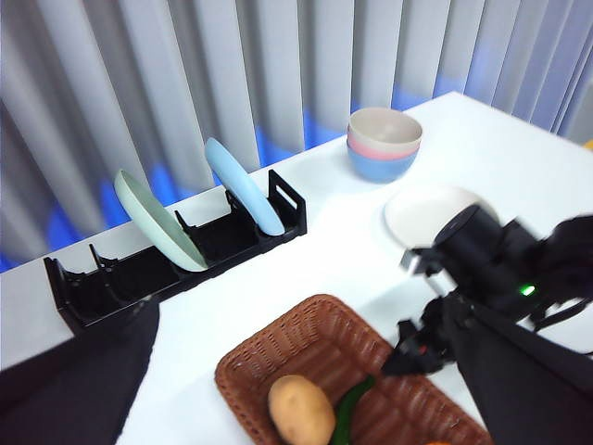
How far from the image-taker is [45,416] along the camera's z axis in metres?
0.080

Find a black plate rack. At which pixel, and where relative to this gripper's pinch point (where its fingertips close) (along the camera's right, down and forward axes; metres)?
(218, 239), offset (-0.151, 0.002, 0.610)

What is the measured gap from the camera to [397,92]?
1109 millimetres

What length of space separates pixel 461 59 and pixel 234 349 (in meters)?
1.008

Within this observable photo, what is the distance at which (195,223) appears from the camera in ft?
2.643

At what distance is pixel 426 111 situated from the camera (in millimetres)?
1122

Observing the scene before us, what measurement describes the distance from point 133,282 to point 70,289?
8.8cm

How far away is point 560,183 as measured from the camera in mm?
883

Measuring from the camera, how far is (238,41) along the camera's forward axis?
0.764 m

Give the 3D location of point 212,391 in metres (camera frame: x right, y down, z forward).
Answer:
(-0.121, 0.223, 0.560)

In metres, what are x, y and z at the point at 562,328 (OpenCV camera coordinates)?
(0.381, 0.155, 0.621)

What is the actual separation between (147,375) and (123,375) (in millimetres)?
530

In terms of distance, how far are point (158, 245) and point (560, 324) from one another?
0.596 meters

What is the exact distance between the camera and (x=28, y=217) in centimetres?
71.9

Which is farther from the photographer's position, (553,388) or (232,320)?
(232,320)

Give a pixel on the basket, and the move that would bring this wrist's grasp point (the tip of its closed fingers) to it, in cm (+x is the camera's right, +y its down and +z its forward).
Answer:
[278, 357], offset (-3.4, 15.6, 44.0)

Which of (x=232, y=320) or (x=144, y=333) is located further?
(x=232, y=320)

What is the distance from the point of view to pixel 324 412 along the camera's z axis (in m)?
0.474

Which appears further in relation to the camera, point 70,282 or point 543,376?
point 70,282
